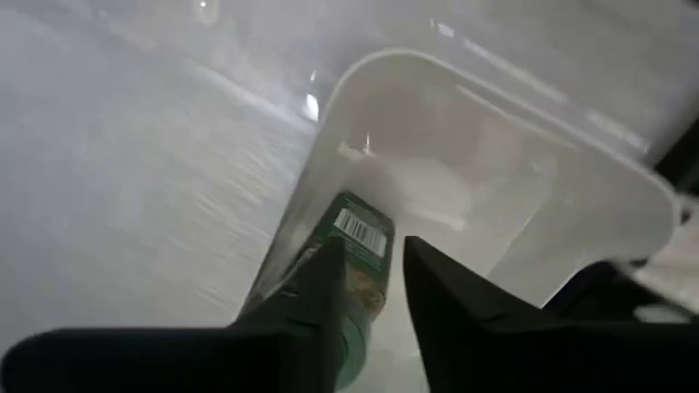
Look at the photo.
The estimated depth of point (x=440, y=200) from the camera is 8.6 inches.
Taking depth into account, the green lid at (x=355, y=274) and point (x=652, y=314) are 6.2 inches apart.
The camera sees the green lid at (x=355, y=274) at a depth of 5.6 inches.
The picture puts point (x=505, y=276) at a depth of 8.9 inches.
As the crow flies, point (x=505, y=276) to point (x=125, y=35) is 10.9 inches.
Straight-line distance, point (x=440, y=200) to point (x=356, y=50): 4.0 inches.
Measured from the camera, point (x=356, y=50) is 7.7 inches away.
